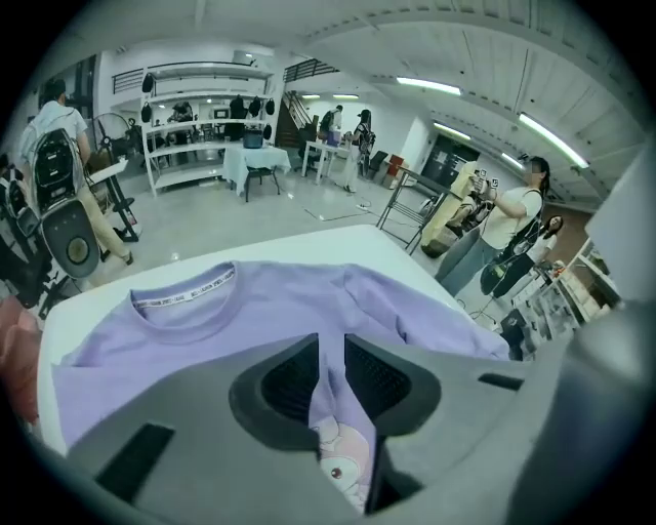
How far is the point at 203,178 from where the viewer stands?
208.6 centimetres

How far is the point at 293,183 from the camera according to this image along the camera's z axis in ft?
8.77

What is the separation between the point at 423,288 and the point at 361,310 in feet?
0.56

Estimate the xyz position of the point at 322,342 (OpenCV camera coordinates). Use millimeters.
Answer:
(-10, 95, 163)

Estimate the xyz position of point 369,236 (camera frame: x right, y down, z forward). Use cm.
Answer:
(9.6, -5.8, 37.7)

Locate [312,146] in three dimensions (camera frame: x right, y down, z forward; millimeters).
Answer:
(-373, -2235, 2639)

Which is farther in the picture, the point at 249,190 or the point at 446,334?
the point at 249,190

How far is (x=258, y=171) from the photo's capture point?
172.0 centimetres

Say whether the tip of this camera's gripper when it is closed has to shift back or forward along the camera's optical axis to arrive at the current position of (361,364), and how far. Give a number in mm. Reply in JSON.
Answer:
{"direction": "back", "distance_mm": 22}

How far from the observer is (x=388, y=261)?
1.062 ft

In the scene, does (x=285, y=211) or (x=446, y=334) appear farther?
(x=285, y=211)

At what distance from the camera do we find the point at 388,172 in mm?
4299

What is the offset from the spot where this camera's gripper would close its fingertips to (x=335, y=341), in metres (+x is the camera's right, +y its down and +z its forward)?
(-0.003, 0.042, 0.057)

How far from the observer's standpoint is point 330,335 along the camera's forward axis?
6.73 inches

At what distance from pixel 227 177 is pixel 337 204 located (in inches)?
67.32

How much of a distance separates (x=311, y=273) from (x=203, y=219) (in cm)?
190.6

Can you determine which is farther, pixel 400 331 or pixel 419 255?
pixel 419 255

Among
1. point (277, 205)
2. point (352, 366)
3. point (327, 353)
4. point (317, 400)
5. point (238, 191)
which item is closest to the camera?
point (352, 366)

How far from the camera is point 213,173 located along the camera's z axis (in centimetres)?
197.7

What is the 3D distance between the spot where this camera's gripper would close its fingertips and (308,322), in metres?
0.08

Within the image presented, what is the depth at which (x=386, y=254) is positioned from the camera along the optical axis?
0.34 metres

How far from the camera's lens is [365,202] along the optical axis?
9.385ft

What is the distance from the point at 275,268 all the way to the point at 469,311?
2225 millimetres

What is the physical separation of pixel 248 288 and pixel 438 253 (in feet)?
8.09

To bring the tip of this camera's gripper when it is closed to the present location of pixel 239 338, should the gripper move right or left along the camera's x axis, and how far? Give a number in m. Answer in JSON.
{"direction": "left", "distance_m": 0.106}

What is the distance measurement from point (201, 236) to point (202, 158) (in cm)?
276.8

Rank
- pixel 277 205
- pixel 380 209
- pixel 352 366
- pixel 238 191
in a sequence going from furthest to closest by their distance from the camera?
pixel 380 209
pixel 277 205
pixel 238 191
pixel 352 366
